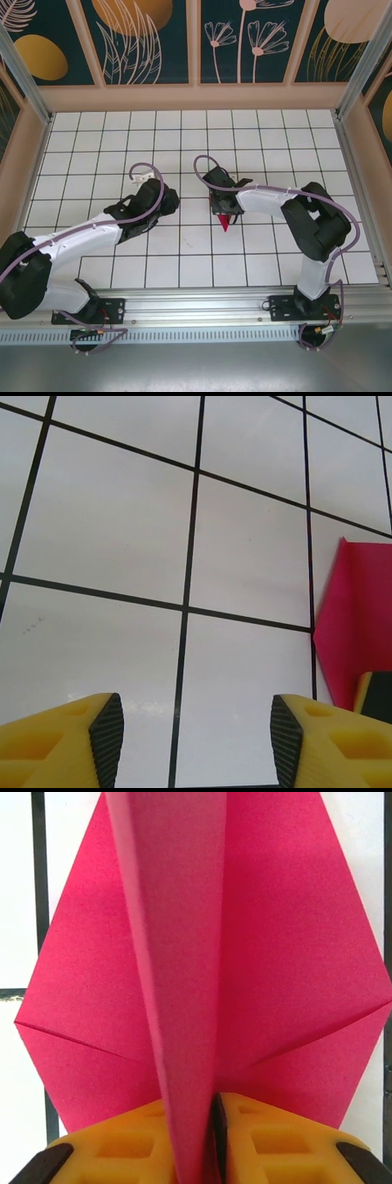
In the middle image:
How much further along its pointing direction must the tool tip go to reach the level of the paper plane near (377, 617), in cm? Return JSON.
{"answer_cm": 16.5}
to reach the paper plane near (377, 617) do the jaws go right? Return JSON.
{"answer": true}
